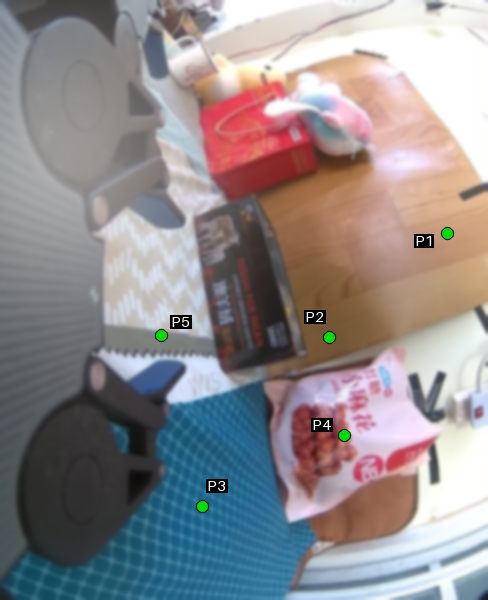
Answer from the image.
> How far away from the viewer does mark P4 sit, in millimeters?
311 mm
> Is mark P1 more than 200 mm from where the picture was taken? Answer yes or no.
Yes
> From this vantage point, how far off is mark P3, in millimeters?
173 mm
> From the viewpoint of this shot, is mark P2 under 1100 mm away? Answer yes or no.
Yes
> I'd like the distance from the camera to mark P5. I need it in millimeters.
213 mm
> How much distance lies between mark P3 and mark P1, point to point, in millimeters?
546 mm
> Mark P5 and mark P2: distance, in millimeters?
333 mm
